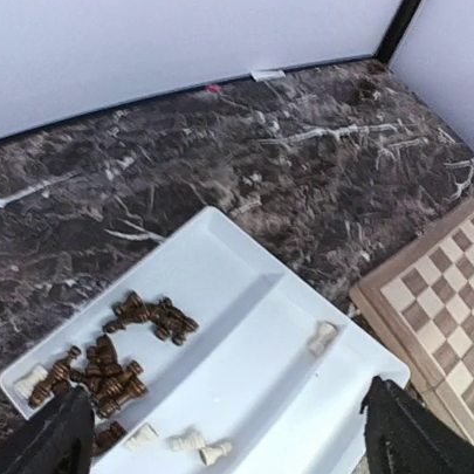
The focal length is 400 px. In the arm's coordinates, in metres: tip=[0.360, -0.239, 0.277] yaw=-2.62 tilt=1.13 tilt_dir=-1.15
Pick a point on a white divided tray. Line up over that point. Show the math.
White divided tray: at (245, 382)
Spot straight below the gripper: (165, 455)
Gap right in the picture: about 0.070 m
Gap up in the picture: about 0.069 m
Picture right, in the arm's axes = (cos(yaw), sin(yaw)) = (cos(-2.62), sin(-2.62)) = (-0.867, -0.498)
Picture up, in the arm's axes = (-sin(yaw), cos(yaw)) = (0.498, -0.867)
Move = gap right * picture right + gap up * picture up = 0.070 * (-0.867, -0.498) + 0.069 * (0.498, -0.867) = (-0.026, -0.095) m
Goal = tip + move = (0.360, -0.239) + (-0.026, -0.095) = (0.334, -0.334) m
Distance to move = sqrt((-0.026)^2 + (-0.095)^2) = 0.098 m
Lined up already (within 0.02 m)? 0.098 >= 0.02, so no
